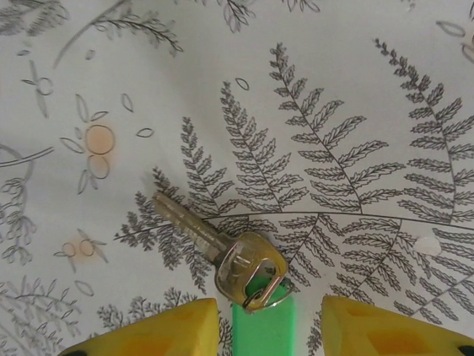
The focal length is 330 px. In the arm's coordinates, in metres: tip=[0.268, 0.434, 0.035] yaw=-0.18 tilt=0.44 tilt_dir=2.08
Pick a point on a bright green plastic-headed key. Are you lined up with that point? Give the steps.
Bright green plastic-headed key: pixel (262, 334)
Where the gripper would land: (283, 292)
Error right in the picture ≈ -0.008 m
Error up in the picture ≈ -0.016 m
Picture right, in the arm's axes = (cos(yaw), sin(yaw)) = (cos(-0.18), sin(-0.18)) = (0.984, -0.179)
Picture up, in the arm's axes = (-sin(yaw), cos(yaw)) = (0.179, 0.984)
Move = error right * picture right + error up * picture up = -0.008 * (0.984, -0.179) + (-0.016) * (0.179, 0.984) = (-0.011, -0.014) m
Target = tip + move = (0.268, 0.434) + (-0.011, -0.014) = (0.257, 0.420) m
Distance to move = sqrt((-0.011)^2 + (-0.014)^2) = 0.018 m
Lined up (within 0.02 m)? 0.018 < 0.02, so yes
